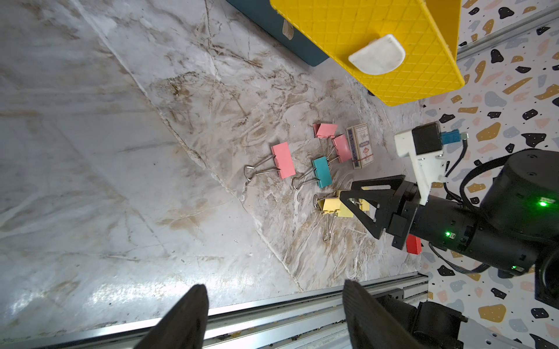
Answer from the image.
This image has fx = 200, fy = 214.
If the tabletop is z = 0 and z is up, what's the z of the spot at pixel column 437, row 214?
17.3 cm
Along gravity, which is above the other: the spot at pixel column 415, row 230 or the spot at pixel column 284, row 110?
the spot at pixel column 415, row 230
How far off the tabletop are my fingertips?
17.5 cm
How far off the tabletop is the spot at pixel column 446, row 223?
18.1 cm
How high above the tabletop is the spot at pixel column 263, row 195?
0.0 cm
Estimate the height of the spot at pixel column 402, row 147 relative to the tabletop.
14.9 cm
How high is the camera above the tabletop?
25.4 cm
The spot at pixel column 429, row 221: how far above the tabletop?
16.5 cm
